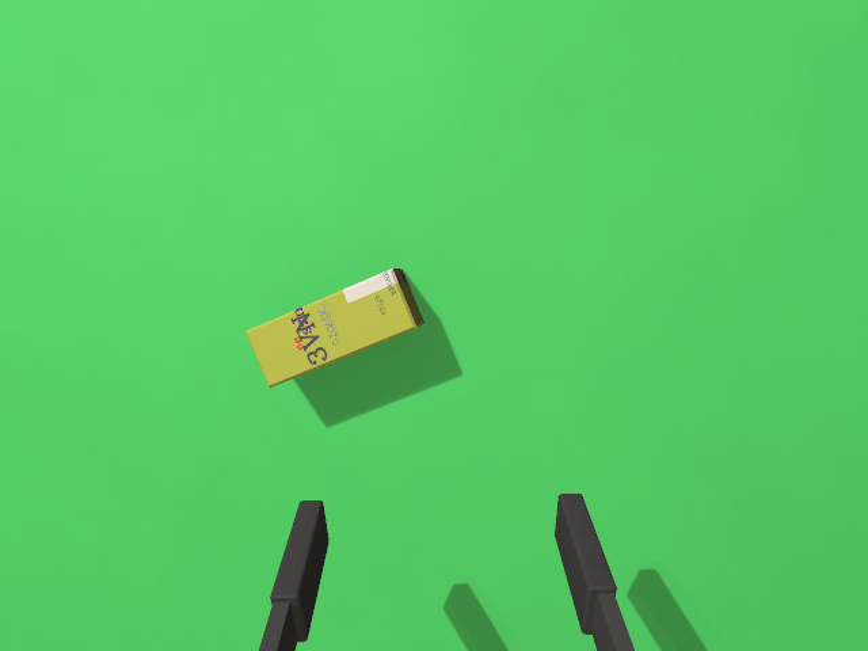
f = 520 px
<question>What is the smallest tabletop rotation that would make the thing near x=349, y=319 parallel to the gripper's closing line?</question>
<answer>Around 21 degrees.</answer>
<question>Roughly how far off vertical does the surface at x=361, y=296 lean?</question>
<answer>Around 90 degrees.</answer>
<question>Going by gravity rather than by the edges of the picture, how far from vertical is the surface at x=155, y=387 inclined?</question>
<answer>Around 90 degrees.</answer>
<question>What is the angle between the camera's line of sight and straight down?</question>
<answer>Around 8 degrees.</answer>
